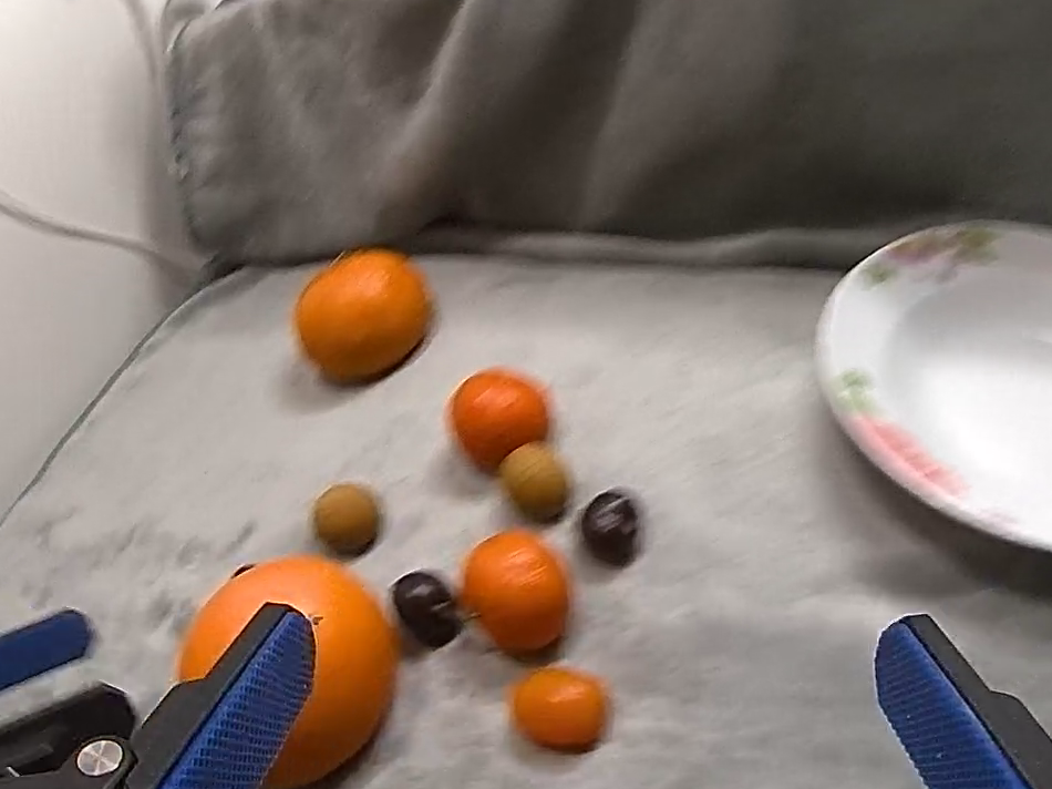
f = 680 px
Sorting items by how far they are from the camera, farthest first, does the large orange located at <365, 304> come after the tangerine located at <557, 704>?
no
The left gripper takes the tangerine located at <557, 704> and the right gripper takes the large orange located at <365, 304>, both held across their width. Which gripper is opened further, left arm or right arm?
right arm
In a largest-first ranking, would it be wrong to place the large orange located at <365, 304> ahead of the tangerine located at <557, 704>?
no
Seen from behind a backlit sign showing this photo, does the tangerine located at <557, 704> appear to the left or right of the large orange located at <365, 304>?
left
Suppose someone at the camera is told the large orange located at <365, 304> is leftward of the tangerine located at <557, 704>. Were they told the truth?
yes
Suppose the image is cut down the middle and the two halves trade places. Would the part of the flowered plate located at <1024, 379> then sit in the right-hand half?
no
